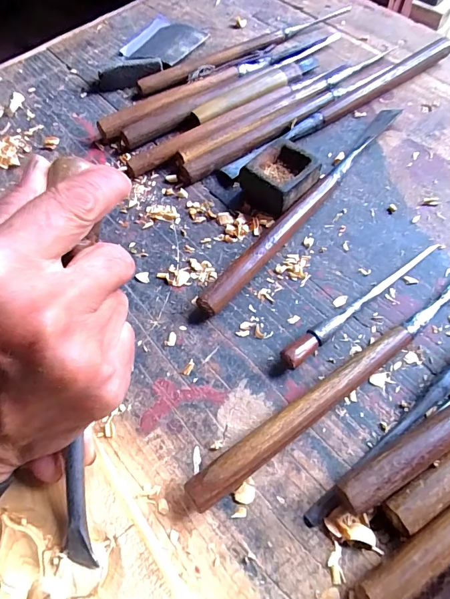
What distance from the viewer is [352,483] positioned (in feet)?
0.644

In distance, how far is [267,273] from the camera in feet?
0.932

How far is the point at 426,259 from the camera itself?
0.279 meters

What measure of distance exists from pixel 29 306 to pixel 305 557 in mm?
183

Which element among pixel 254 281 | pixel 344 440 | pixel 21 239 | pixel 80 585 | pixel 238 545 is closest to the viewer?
pixel 21 239

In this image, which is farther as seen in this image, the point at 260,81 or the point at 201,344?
the point at 260,81

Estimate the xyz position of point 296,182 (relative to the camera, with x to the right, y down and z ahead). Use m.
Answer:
(0.054, -0.088, 0.289)

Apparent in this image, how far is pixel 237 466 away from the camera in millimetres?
203

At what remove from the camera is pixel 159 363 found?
0.254 metres

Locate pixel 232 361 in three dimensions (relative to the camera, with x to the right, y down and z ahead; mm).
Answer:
(5, 41, 252)

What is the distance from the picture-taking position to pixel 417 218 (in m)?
0.297

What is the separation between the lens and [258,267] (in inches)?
10.86

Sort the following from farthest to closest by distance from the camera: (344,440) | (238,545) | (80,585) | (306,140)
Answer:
(306,140)
(344,440)
(238,545)
(80,585)

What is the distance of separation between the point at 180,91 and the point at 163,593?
38.3 cm

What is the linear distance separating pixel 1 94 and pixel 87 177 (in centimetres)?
34.2

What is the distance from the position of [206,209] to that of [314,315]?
125mm

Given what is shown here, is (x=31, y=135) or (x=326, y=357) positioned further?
(x=31, y=135)

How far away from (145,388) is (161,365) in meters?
0.018

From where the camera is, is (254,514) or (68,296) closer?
(68,296)

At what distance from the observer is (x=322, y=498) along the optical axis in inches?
8.25

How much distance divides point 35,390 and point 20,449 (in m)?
0.043

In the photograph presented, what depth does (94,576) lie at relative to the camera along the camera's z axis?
177 mm

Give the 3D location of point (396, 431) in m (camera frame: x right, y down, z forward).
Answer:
(0.099, 0.076, 0.221)
